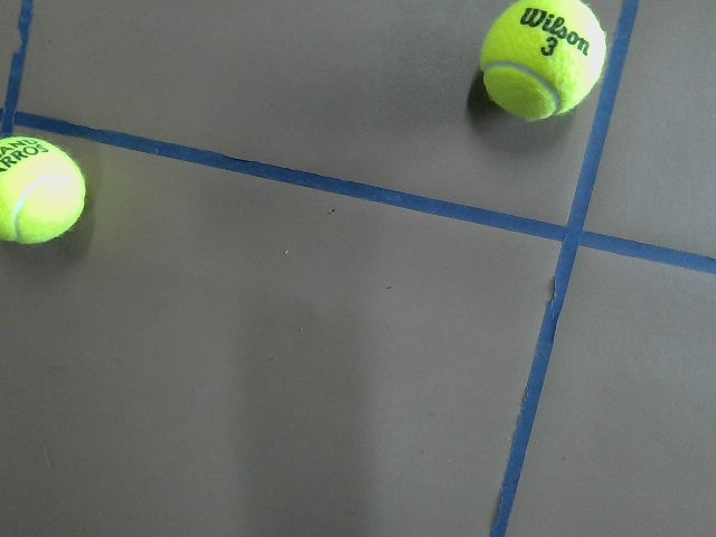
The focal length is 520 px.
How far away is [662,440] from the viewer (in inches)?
13.44

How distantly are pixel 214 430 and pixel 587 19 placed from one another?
346 millimetres

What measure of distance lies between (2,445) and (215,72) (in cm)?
31.4

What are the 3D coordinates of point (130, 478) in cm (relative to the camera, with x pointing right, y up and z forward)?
(-16.6, -15.3, 37.4)

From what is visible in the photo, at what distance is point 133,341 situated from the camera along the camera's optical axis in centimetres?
36.8

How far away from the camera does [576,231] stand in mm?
338

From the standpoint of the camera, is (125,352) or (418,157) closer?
(418,157)

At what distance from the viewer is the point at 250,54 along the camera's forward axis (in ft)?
1.148

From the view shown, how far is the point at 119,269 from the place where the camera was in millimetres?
366

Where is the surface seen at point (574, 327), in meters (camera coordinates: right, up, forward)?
(0.142, -0.040, 0.342)

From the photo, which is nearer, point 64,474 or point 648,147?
point 648,147

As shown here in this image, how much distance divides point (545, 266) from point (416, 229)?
8.8 cm

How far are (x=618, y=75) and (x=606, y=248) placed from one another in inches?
4.38

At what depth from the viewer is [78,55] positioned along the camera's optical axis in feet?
1.182

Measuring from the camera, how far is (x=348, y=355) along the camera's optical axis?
35.6 cm

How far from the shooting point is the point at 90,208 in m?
0.366

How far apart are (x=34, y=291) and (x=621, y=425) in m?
0.419

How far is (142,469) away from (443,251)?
26.5 centimetres

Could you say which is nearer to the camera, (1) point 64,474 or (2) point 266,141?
(2) point 266,141

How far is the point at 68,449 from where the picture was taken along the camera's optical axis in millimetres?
377

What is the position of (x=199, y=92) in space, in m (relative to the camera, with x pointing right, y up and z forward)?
(-0.109, 0.120, 0.354)
